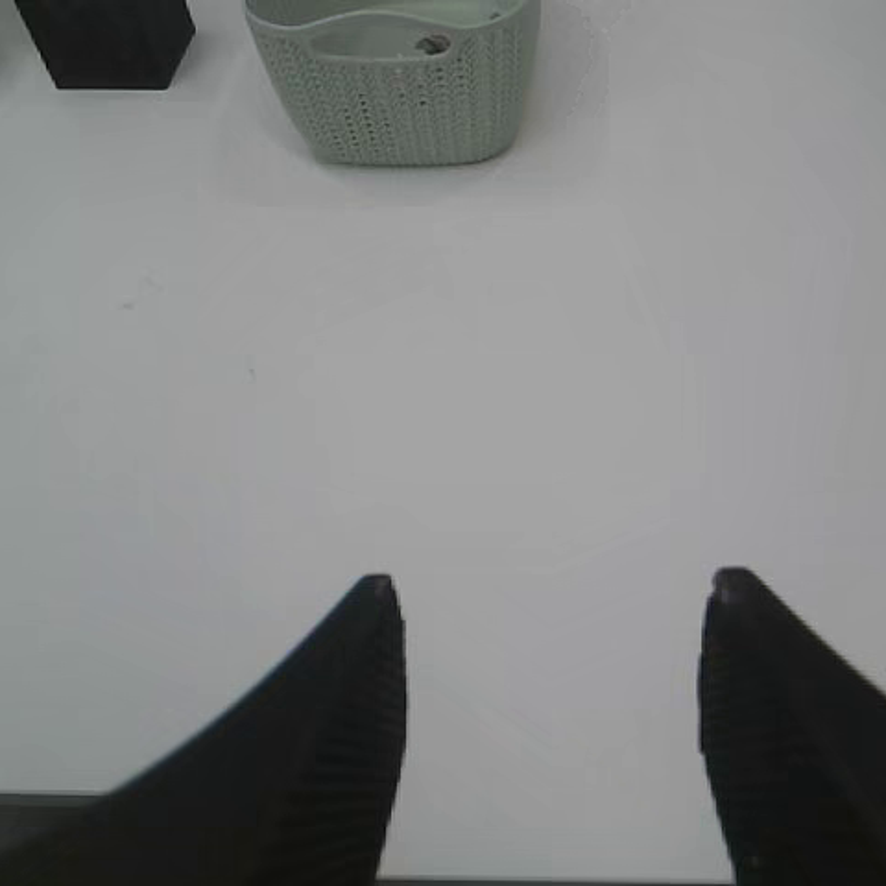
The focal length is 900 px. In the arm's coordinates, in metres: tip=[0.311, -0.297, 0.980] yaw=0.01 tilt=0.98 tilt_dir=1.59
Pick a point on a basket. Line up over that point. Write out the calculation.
Basket: pixel (395, 95)
Where the gripper would land: (545, 824)
Offset right in the picture: about -0.073 m
Offset up in the picture: about 0.347 m
Picture right, in the arm's axes = (cos(yaw), sin(yaw)) = (cos(0.01), sin(0.01)) = (1.000, 0.010)
Picture up, in the arm's axes = (-sin(yaw), cos(yaw)) = (-0.010, 1.000)
Move = offset right * picture right + offset up * picture up = -0.073 * (1.000, 0.010) + 0.347 * (-0.010, 1.000) = (-0.076, 0.346) m
New position = tip + move = (0.311, -0.297) + (-0.076, 0.346) = (0.235, 0.049) m
Distance to move = sqrt((-0.076)^2 + 0.346^2) = 0.354 m
Lined up to begin with (within 0.02 m)? 0.354 >= 0.02, so no
